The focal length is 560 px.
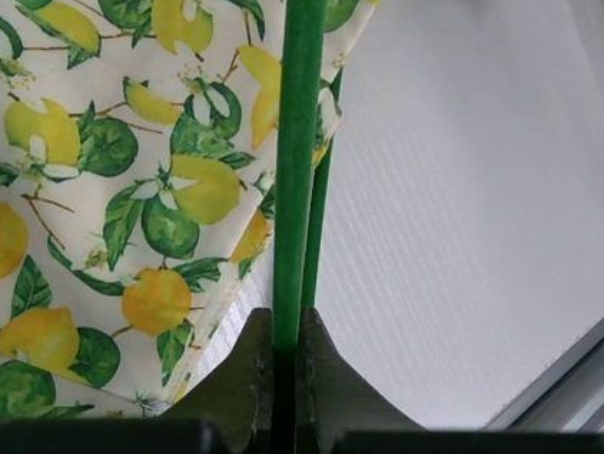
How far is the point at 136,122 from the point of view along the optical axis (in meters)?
0.179

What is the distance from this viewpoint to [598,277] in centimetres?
32.0

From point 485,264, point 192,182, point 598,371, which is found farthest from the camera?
point 598,371

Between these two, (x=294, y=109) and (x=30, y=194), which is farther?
(x=30, y=194)

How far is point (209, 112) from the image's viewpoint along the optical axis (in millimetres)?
188

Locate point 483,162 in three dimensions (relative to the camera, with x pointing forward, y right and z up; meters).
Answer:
(0.274, 0.088, 0.031)

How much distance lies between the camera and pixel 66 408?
16.1 cm

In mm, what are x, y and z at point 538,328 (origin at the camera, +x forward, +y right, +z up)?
(287, 122, -53)

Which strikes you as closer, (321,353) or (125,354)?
(321,353)

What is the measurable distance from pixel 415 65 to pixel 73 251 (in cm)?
16.9

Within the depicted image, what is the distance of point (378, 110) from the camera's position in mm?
242

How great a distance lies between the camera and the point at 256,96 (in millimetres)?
194

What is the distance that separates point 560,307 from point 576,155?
8.7 centimetres

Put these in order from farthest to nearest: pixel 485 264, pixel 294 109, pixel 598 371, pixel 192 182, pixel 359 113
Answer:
pixel 598 371 → pixel 485 264 → pixel 359 113 → pixel 192 182 → pixel 294 109

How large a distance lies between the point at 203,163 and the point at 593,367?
25.6 cm

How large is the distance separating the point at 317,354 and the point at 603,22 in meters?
0.331

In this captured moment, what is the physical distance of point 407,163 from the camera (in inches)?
9.75

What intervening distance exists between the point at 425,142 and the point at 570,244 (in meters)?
0.116

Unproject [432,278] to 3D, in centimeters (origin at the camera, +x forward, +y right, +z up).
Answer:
(24.9, 5.8, -2.3)

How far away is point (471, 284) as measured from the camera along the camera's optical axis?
262mm

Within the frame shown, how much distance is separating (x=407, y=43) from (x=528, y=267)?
0.419ft

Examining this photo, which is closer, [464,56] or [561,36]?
[464,56]

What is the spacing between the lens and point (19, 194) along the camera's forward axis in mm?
161
